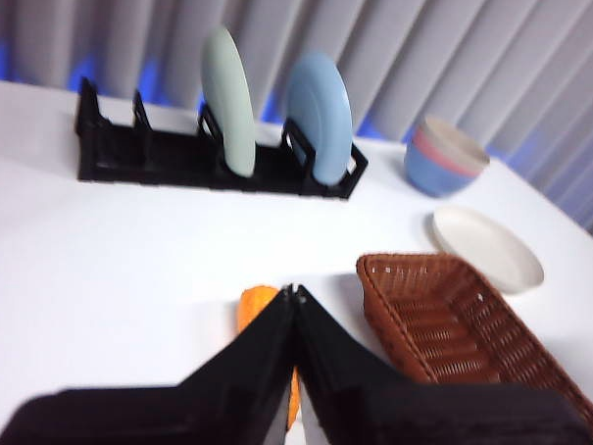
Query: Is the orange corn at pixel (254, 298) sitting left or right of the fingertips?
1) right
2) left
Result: 2
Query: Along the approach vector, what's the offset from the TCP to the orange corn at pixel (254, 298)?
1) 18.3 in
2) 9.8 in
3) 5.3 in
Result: 2
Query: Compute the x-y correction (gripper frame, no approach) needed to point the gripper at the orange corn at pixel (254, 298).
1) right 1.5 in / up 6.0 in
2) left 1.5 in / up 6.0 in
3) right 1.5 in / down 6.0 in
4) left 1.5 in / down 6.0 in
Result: 4
